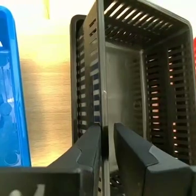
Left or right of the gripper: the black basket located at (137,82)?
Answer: Right.
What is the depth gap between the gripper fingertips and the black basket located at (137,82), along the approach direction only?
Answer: 113mm.
